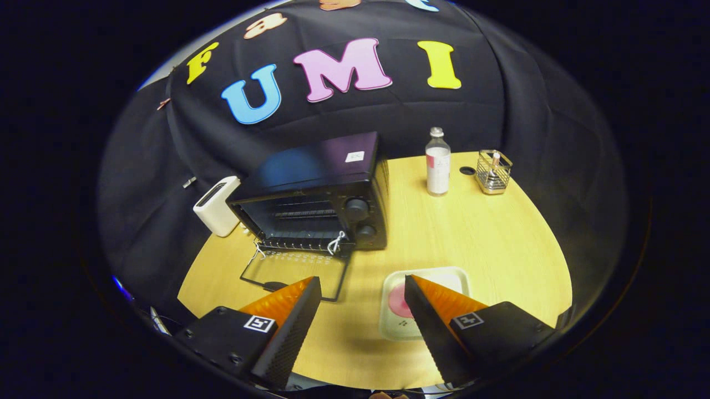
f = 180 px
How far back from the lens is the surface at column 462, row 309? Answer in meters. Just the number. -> 0.076
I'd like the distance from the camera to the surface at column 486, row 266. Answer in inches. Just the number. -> 9.9
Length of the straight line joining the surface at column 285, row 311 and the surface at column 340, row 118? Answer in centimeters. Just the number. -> 77.6
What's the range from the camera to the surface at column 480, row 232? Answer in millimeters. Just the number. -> 318
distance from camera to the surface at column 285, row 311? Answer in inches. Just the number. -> 3.3
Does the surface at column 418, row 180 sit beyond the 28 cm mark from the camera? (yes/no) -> Yes
